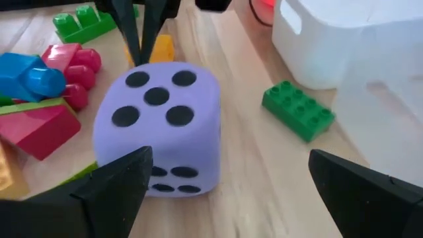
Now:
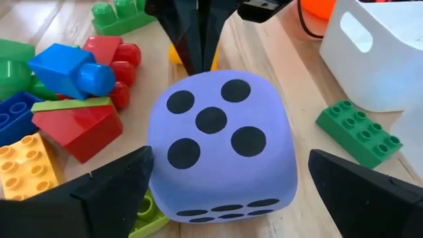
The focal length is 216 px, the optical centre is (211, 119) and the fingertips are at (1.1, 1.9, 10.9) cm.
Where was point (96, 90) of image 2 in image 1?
[46, 91]
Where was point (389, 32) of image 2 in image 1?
[312, 13]
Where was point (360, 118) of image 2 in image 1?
[297, 95]
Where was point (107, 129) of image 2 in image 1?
[63, 127]
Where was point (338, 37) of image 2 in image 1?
[280, 22]
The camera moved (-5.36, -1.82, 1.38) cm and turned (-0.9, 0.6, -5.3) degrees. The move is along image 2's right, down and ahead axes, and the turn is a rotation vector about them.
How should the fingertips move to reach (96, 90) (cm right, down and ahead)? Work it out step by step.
Same point in image 1: (46, 91)
Lens distortion: small
Corrected for the turn = (46, 91) rotated by (0.9, -0.6, 5.3) degrees = (45, 72)
Shift in x = 45 - 96 = -51 px
Pixels from centre = 45 - 211 = -166 px
Depth = (focal length × move right - pixels from centre × move ahead) / shift = (216 × (-5.36) - (-166) × 1.38) / (-51) = (-1157.76 - (-229.08)) / (-51) = -928.68 / (-51) = 18.2 cm
Right of the camera ≈ -9.8 cm
Down from the camera ≈ -2.5 cm
Offset = (right, down, depth) - fingertips = (-9.8, -2.5, 18.2) - (1.1, 1.9, 10.9) = (-10.9, -4.4, 7.3) cm
Is that point where the fingertips would close? no
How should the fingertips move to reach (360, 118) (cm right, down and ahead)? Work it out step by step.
Same point in image 1: (297, 95)
Lens distortion: small
Corrected for the turn = (297, 95) rotated by (0.9, -0.6, 5.3) degrees = (297, 100)
Shift in x = 297 - 360 = -63 px
Pixels from centre = 297 - 211 = 86 px
Depth = (focal length × move right - pixels from centre × move ahead) / shift = (216 × (-5.36) - 86 × 1.38) / (-63) = (-1157.76 - 118.68) / (-63) = -1276.44 / (-63) = 20.3 cm
Right of the camera = (x - centre x) × depth / focal length = (360 - 211) × 20.3 / 216 = 14.0 cm
Down from the camera = (y - centre y) × depth / focal length = (118 - 119) × 20.3 / 216 = -0.1 cm
Offset = (right, down, depth) - fingertips = (14.0, -0.1, 20.3) - (1.1, 1.9, 10.9) = (12.9, -2.0, 9.4) cm
Is that point where the fingertips would close? no
